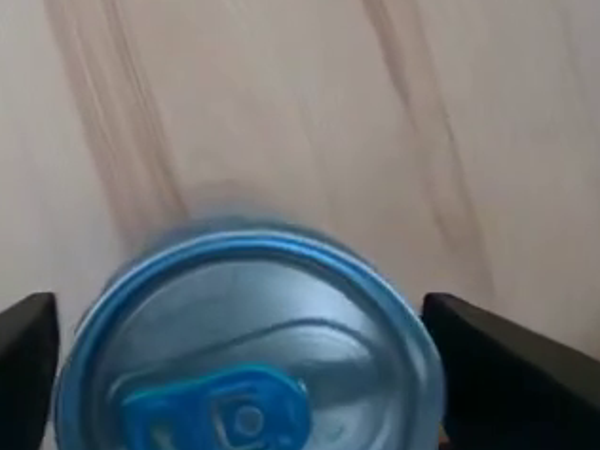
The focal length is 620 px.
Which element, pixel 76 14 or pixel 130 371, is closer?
pixel 130 371

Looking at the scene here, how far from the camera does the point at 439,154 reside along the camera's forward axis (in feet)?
0.72

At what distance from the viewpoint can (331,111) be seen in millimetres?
215

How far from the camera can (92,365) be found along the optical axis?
7.9 centimetres

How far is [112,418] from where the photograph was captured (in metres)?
0.08

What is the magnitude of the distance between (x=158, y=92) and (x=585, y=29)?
143 millimetres

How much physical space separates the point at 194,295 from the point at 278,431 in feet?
0.07

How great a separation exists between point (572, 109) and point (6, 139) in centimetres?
19.4

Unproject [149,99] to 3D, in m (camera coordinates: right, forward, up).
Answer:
(-0.053, 0.209, 0.044)

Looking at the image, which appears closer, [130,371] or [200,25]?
[130,371]

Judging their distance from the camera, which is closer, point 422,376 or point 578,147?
point 422,376

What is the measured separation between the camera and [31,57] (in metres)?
0.20

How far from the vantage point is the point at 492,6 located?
217mm

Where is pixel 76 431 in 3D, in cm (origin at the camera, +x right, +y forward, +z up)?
(-3.1, 8.2, -2.9)

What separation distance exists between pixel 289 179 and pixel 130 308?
5.52 inches

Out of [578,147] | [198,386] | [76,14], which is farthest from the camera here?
[578,147]

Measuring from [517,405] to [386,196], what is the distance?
0.14 metres

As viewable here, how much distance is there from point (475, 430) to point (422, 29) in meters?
0.16

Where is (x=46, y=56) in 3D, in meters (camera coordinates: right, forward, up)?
(-0.089, 0.204, 0.059)

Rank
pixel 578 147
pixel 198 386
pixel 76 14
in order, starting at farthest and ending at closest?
pixel 578 147 > pixel 76 14 > pixel 198 386

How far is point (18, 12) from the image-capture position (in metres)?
0.20

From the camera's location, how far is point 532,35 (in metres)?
0.22

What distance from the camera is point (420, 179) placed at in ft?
0.72
